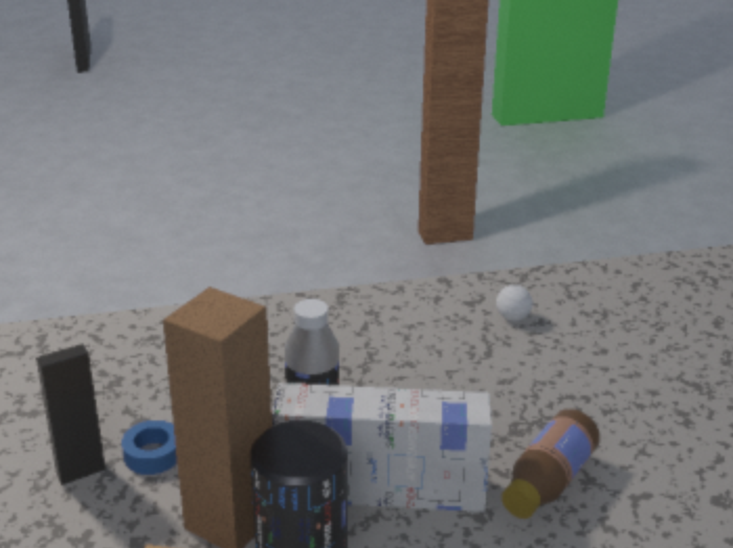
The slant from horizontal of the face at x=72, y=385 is 90 deg.
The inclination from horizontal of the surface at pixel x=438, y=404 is 0 deg.
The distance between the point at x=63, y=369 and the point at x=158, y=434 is 0.133 m.
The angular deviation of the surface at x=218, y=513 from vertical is 0 deg.
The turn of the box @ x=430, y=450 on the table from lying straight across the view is 3 deg.
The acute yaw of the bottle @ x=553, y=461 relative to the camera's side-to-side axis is 55 deg.
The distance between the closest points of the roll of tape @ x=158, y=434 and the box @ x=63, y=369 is 0.017 m.
